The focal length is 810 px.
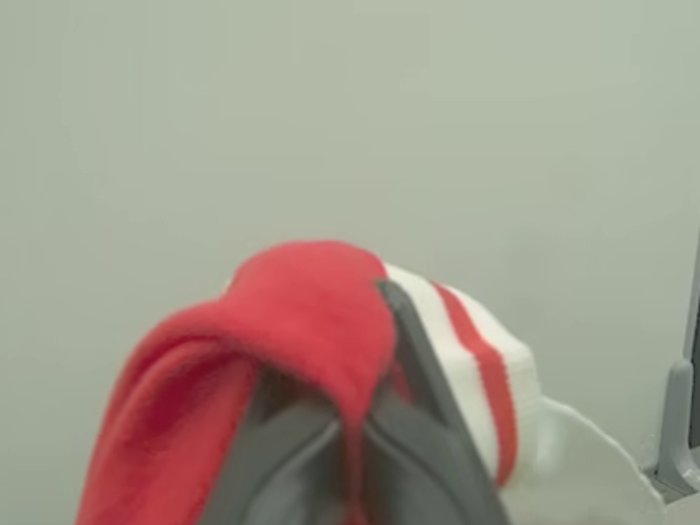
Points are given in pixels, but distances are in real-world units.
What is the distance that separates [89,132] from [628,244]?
2.264 feet

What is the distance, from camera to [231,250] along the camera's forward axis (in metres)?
0.757

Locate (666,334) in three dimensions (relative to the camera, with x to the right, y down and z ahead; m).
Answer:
(0.437, 0.100, 1.134)

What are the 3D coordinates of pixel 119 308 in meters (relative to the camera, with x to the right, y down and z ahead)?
(-0.206, 0.041, 0.719)

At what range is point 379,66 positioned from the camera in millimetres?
785

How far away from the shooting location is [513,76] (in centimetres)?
87.3

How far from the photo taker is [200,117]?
0.708 metres

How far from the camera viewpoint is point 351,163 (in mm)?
799

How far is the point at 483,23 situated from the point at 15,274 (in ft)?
1.703

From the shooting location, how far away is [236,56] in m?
0.708

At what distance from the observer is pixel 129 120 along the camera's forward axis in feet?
2.219

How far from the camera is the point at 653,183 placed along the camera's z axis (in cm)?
103.6

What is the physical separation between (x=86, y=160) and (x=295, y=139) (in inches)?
7.72

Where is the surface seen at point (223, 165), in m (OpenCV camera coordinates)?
(-0.116, -0.089, 0.732)

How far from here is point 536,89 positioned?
896 mm

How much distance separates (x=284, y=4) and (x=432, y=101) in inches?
7.59
